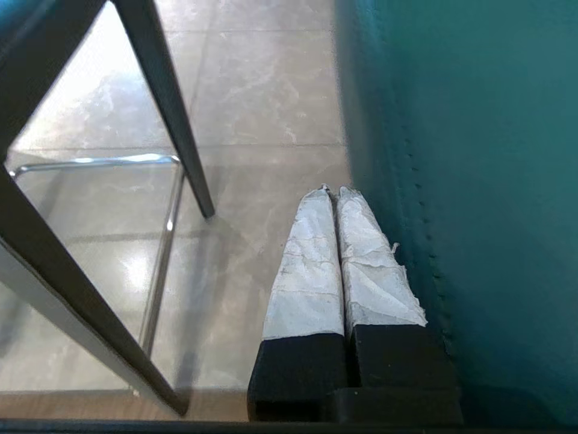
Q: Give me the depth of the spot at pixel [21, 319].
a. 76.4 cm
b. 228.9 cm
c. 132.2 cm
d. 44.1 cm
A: a
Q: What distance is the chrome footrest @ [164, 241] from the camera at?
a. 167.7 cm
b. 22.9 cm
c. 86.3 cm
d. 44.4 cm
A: c
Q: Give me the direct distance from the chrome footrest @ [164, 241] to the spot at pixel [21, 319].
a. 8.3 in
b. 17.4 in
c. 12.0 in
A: c
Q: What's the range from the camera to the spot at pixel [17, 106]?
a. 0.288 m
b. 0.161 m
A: a
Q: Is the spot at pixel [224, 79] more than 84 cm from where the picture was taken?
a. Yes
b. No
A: a
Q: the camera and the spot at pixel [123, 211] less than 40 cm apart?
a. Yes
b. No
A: b
